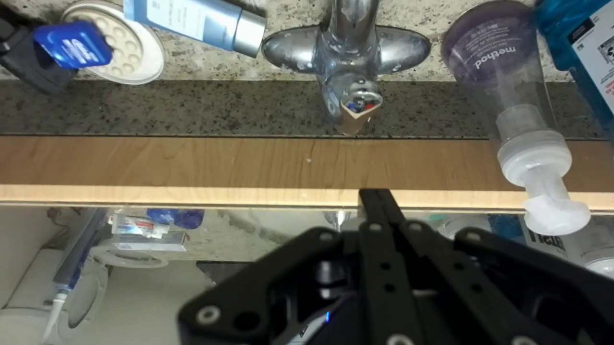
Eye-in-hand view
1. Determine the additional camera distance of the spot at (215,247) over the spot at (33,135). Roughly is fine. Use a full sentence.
How much farther the spot at (215,247) is than the spot at (33,135) from the camera: 16 inches.
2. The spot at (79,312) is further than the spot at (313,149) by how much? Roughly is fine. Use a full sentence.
The spot at (79,312) sits deeper in the scene than the spot at (313,149), by 60 inches.
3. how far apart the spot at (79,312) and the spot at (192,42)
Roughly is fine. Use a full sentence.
The spot at (79,312) and the spot at (192,42) are 81 inches apart.
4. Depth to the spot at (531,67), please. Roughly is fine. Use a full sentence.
From the viewpoint of this photo, the spot at (531,67) is 11 inches away.
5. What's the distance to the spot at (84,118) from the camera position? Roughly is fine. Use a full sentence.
From the lens, the spot at (84,118) is about 14 inches away.
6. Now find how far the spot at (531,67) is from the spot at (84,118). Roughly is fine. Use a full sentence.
A string stretched from the spot at (84,118) to the spot at (531,67) would measure 16 inches.
